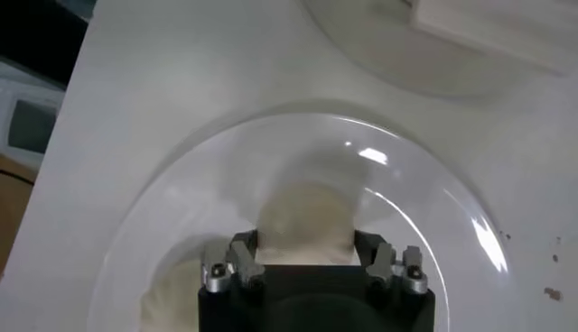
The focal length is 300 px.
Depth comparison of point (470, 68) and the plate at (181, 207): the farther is point (470, 68).
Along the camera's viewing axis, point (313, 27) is 11.0 in out.
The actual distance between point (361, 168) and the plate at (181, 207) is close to 5.9 in.
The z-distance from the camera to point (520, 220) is 10.3 in.
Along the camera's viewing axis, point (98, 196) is 9.7 in out.
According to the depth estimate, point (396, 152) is 9.5 in from the camera.
